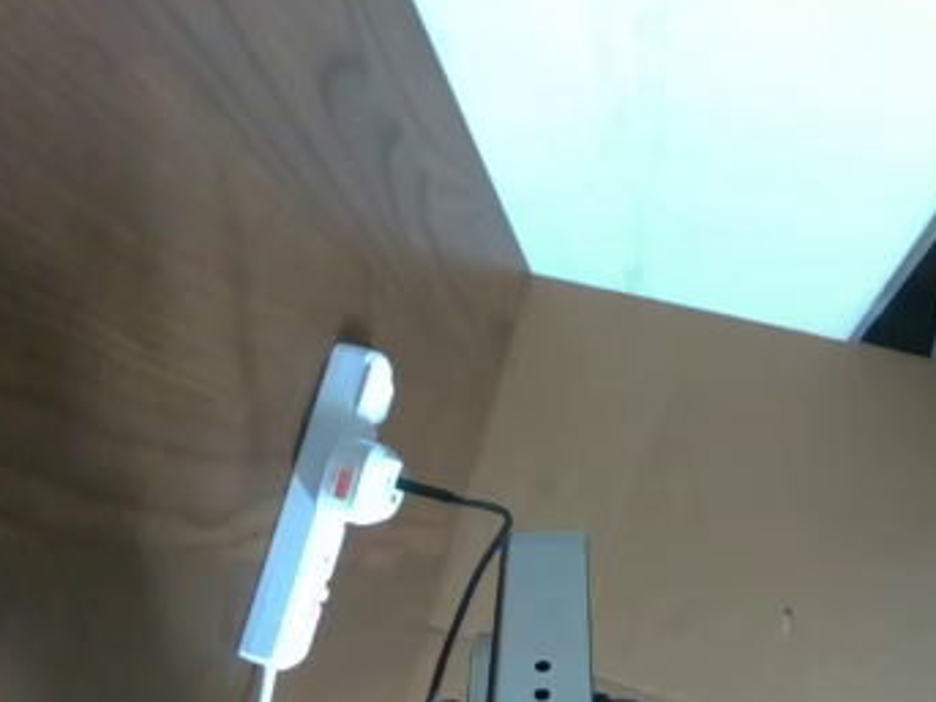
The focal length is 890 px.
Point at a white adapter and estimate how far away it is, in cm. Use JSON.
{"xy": [345, 490], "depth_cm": 53.1}
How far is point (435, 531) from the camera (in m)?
0.892
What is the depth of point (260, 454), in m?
0.507
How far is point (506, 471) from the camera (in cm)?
95.9
